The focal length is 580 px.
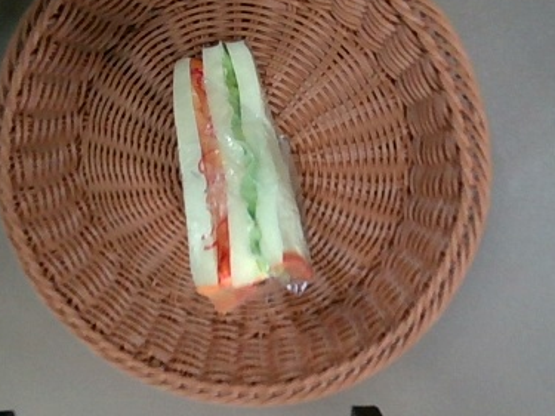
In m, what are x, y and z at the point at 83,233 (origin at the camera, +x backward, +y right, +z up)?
(-0.390, -0.133, -0.017)

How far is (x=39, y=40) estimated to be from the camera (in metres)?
0.324

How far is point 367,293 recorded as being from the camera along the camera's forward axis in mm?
372

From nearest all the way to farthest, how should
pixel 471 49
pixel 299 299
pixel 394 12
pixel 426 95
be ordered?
pixel 394 12
pixel 426 95
pixel 471 49
pixel 299 299

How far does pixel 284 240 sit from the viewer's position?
0.271 meters

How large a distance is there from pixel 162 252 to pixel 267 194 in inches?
5.48

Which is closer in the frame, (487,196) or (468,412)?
(487,196)

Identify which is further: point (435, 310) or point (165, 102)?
point (165, 102)

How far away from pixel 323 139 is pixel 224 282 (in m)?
0.129

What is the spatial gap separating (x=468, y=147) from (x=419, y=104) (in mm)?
43

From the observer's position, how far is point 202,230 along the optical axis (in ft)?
0.907

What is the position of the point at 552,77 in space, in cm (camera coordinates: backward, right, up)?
(-34.3, 16.2, 7.7)

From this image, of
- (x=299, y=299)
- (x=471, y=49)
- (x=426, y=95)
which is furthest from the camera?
(x=299, y=299)

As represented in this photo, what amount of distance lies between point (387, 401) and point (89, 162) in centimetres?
27.0

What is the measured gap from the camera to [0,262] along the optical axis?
427mm

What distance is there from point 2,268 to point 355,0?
12.55 inches

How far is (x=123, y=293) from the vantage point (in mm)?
394

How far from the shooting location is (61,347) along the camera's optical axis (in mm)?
441

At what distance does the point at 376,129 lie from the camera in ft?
1.148

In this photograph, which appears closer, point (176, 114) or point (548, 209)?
point (176, 114)

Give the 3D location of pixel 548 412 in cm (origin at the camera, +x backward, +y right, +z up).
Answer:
(-39.9, 18.9, -14.3)

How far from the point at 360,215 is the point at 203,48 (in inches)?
5.50

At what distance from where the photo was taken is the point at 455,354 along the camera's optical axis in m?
0.397
